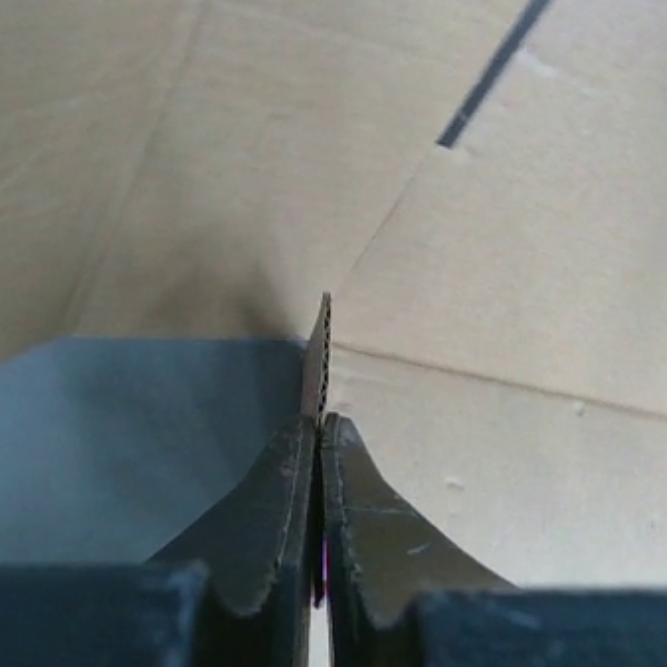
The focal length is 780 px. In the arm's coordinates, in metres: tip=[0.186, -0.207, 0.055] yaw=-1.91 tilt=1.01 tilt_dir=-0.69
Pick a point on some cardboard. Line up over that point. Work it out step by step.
Cardboard: at (94, 97)
Going straight down, the gripper lands at: (239, 422)
Error right in the image ≈ -0.046 m
Error up in the image ≈ 0.054 m
Image right, in the arm's axes = (cos(yaw), sin(yaw)) = (cos(-1.91), sin(-1.91)) = (-0.333, -0.943)
Image up, in the arm's axes = (-sin(yaw), cos(yaw)) = (0.943, -0.333)
Move = error right × image right + error up × image up = -0.046 × (-0.333, -0.943) + 0.054 × (0.943, -0.333) = (0.066, 0.025) m
New position = tip + move = (0.186, -0.207) + (0.066, 0.025) = (0.252, -0.182) m
Length of the move = √(0.066² + 0.025²) = 0.071 m
Lined up already (within 0.02 m)? 0.071 ≥ 0.02, so no
